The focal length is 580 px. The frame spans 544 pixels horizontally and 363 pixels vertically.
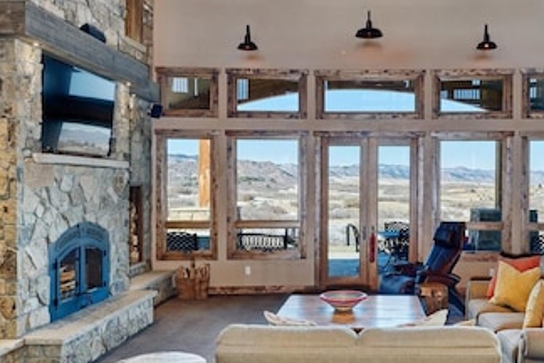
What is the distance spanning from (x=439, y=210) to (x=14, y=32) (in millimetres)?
5573

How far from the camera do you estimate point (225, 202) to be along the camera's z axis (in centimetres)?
822

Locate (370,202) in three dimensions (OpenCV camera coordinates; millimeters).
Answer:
(1398, 297, 8103)

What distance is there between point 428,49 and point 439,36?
24 cm

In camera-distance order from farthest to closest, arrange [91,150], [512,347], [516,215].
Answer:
[516,215] → [91,150] → [512,347]

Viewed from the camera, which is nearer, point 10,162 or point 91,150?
point 10,162

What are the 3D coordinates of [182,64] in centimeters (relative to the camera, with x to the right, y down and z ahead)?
(-118, -159, 829)

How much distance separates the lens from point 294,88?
27.0 feet

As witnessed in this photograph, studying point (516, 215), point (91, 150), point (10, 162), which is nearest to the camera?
point (10, 162)

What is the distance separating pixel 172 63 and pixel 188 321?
361cm

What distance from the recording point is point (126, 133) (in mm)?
6915

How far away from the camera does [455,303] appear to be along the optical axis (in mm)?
7024

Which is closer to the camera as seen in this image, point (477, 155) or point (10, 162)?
point (10, 162)

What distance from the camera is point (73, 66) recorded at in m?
5.44

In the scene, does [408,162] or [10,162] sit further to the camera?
[408,162]

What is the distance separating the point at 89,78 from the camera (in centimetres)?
565

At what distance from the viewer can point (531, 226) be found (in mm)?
7685

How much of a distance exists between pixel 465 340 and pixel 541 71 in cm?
630

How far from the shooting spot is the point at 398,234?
8.05 meters

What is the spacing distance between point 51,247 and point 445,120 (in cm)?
522

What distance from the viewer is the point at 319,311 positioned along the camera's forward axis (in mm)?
4874

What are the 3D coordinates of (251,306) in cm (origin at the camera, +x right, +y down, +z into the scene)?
(-24, 156, 732)

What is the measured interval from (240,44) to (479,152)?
361 centimetres
